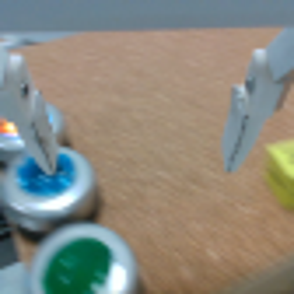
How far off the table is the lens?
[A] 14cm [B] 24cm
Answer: [B] 24cm
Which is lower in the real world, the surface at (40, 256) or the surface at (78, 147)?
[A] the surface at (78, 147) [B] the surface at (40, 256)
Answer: [A] the surface at (78, 147)
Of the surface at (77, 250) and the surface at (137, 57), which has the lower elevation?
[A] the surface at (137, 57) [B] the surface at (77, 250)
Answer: [A] the surface at (137, 57)
